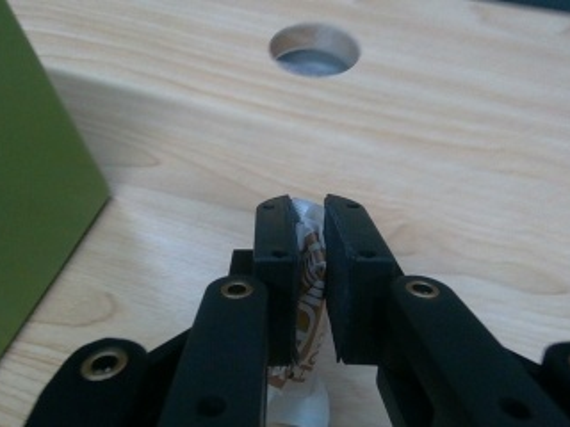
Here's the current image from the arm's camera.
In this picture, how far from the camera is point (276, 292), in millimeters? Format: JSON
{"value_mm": 78}
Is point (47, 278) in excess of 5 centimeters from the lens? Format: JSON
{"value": true}
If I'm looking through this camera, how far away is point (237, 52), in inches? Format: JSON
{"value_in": 8}
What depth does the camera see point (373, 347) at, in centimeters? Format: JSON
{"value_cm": 8}
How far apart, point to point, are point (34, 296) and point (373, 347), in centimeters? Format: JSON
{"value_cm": 11}
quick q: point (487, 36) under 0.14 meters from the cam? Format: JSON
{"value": false}
